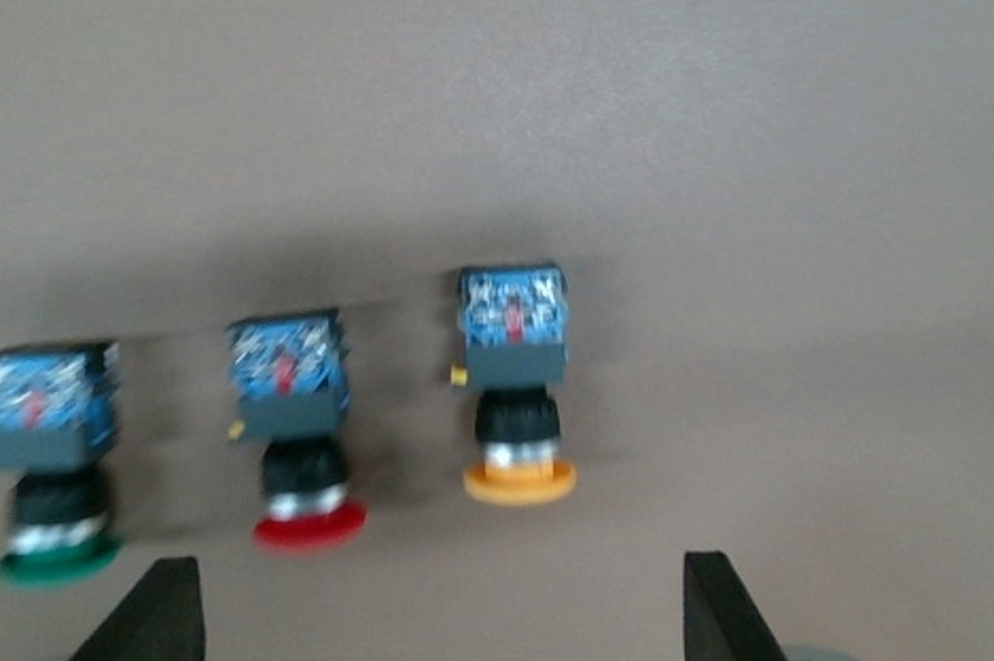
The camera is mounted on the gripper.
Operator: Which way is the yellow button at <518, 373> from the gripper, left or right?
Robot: For alignment with the yellow button at <518, 373>, the direction of travel is right.
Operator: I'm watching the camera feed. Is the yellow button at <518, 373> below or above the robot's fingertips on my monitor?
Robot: The yellow button at <518, 373> appears above the robot's fingertips in the image.
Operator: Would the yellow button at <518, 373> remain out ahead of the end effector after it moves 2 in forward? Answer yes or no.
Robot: Yes
